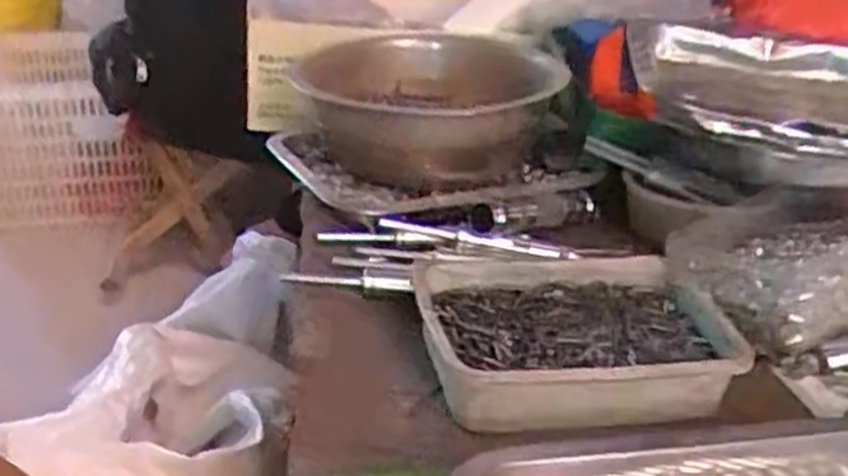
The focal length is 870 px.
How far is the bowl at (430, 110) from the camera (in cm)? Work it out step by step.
Endpoints: (295, 89), (571, 75)
True size ≈ 23.7 cm
Size in the image = √((571 - 295)² + (89 - 75)²) = 276 px
Depth = focal length · true size / size in the image = 870 · 23.7 / 276 = 74.7 cm
